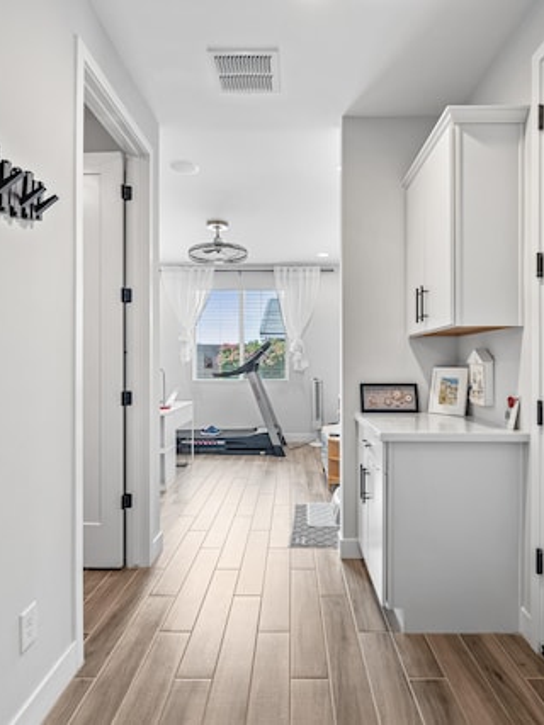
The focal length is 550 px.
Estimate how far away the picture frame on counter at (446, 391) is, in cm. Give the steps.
Opposite edges: (448, 366), (448, 415)
True span ≈ 27.4 cm
Apparent span = 415 - 366 = 49 px
Distance from the camera = focal length · true span / apparent span = 550 · 27.4 / 49 = 307.6 cm
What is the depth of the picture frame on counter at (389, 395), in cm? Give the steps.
Opposite edges: (359, 397), (419, 397)
True span ≈ 34.3 cm
Apparent span = 419 - 359 = 60 px
Distance from the camera = focal length · true span / apparent span = 550 · 34.3 / 60 = 314.4 cm
